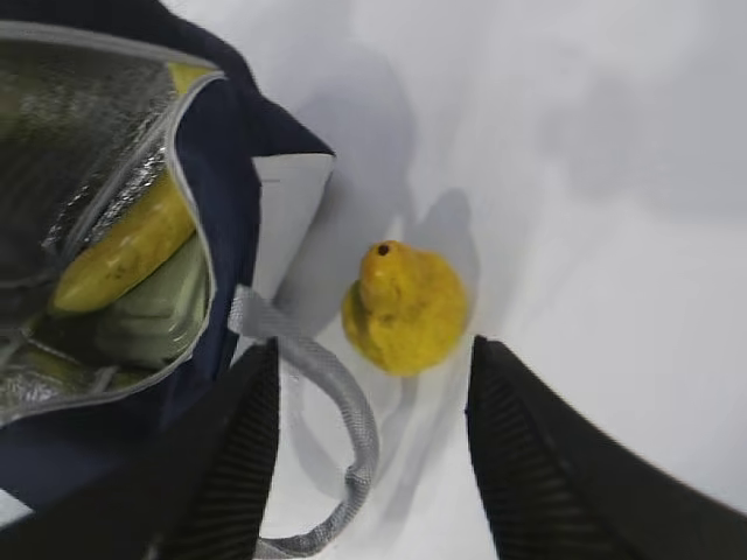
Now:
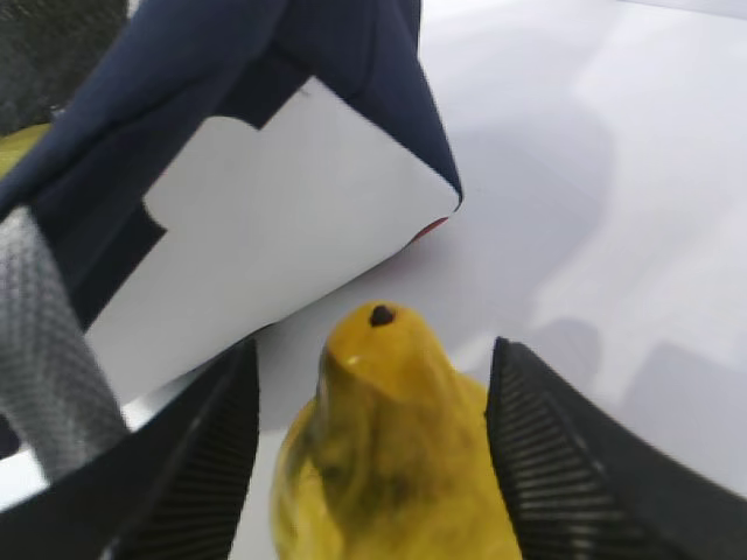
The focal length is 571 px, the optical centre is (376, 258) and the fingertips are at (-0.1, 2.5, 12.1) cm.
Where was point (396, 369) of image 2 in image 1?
[400, 268]
